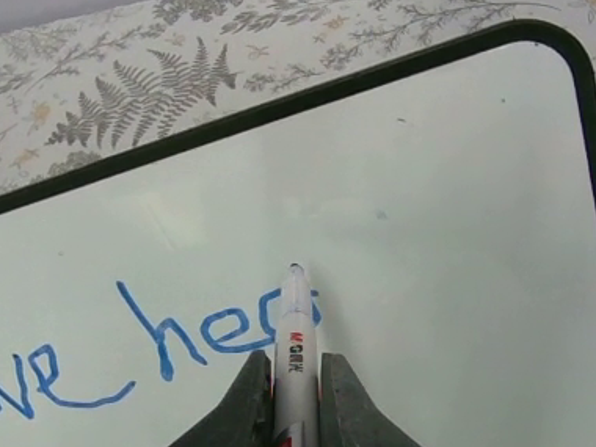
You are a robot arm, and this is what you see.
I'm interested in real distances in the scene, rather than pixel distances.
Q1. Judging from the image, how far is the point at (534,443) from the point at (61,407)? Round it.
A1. 18 centimeters

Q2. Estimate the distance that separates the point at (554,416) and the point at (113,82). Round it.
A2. 43 centimeters

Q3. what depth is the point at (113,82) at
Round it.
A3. 55 centimeters

